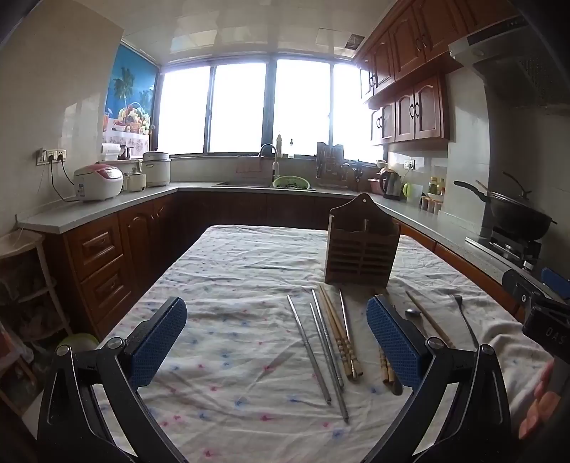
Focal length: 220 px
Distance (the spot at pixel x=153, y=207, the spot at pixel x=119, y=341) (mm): 1421
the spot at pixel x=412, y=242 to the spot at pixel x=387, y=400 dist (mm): 682
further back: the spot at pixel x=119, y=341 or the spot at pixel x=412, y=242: spot at pixel x=412, y=242
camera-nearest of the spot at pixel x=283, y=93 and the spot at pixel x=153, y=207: spot at pixel x=153, y=207
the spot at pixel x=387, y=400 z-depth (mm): 170
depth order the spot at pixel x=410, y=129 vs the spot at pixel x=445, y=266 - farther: spot at pixel x=410, y=129
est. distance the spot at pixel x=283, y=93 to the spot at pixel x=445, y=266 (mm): 2235
